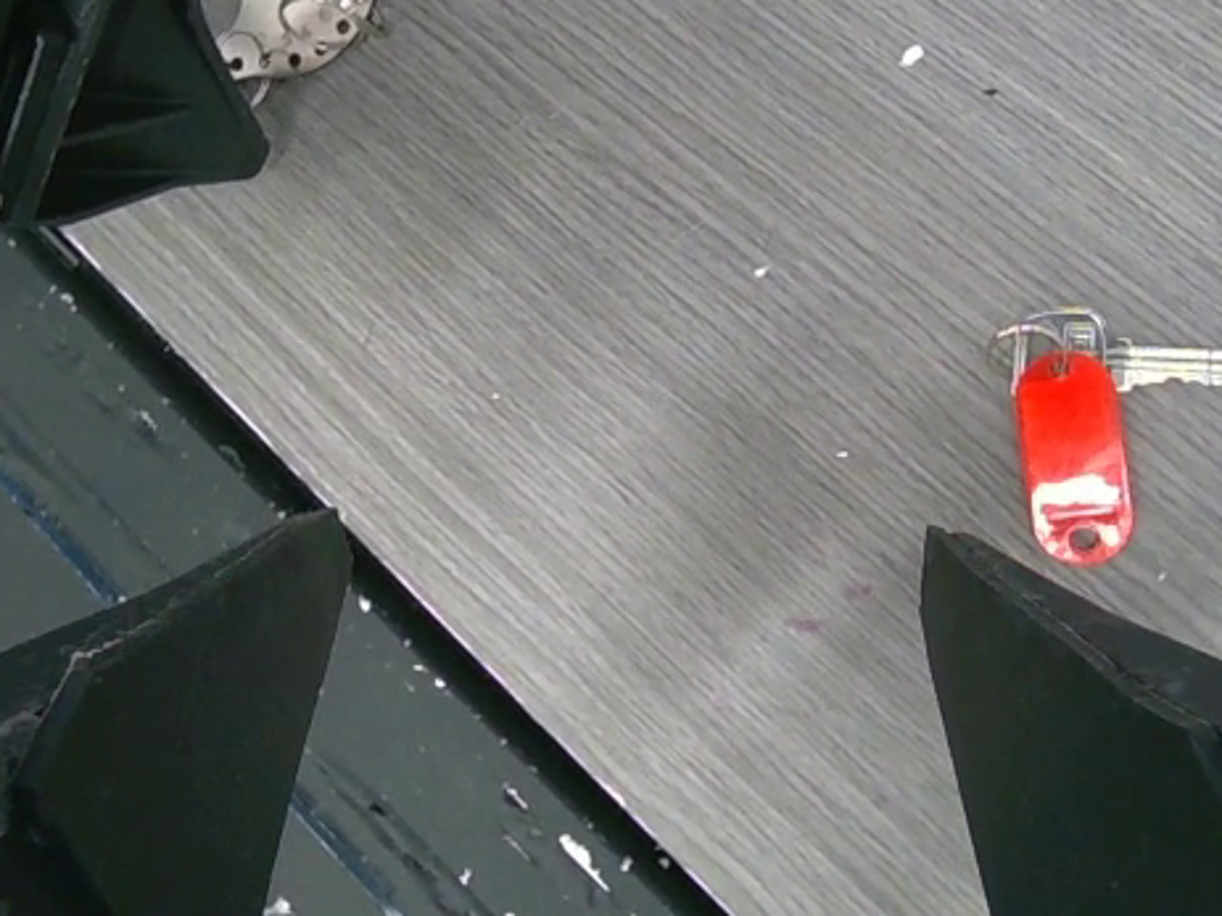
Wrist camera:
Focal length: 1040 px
The span of the tag at [1067, 397] from edge to edge is 2.2 centimetres.
At full length, the tag at [1067, 397] measures close to 4.8 centimetres.
The estimated distance from the tag at [1067, 397] to the key at [1136, 365] is 1.8 centimetres.
